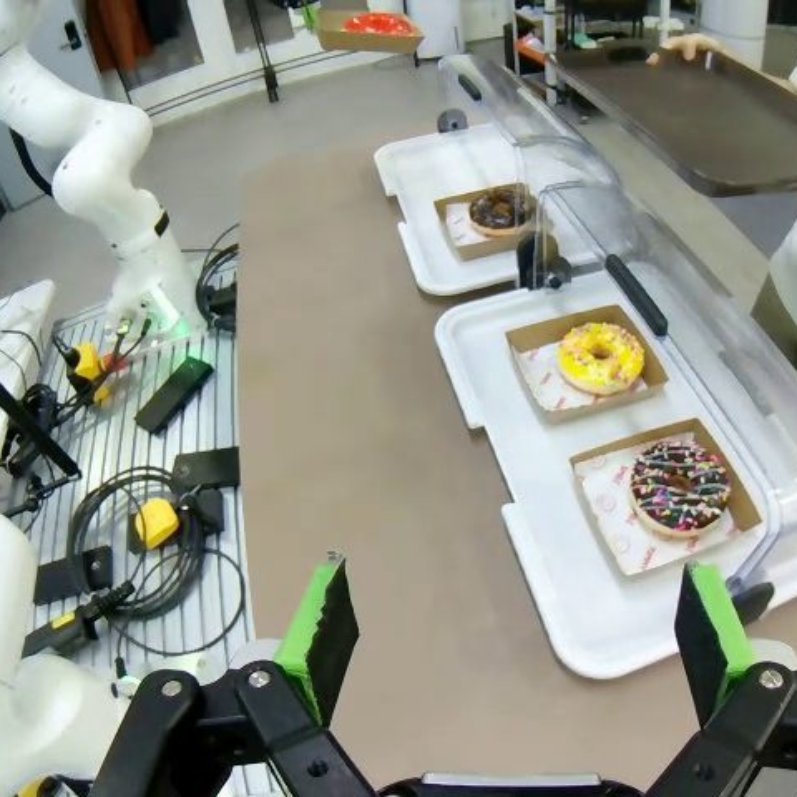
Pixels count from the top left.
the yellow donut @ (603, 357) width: 9 cm
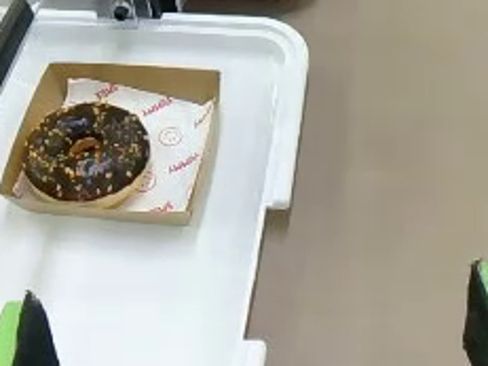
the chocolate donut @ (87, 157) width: 9 cm
